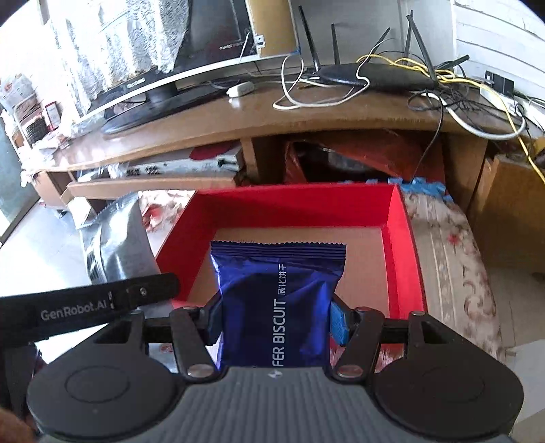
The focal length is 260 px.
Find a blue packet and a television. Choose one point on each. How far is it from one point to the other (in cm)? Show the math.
Blue packet: at (277, 291), depth ≈ 11.3 cm
Television: at (118, 49), depth ≈ 45.9 cm
Gap across the image ≈ 70.0 cm
Depth gap = 45.9 - 11.3 = 34.6 cm
Distance = √(gap across the image² + depth gap²) = √(70.0² + 34.6²) = 78.1 cm
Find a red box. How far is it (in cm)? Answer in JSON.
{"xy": [328, 205], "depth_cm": 32.9}
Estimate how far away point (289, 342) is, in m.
0.107
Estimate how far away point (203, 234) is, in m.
0.364
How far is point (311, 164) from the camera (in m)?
0.456
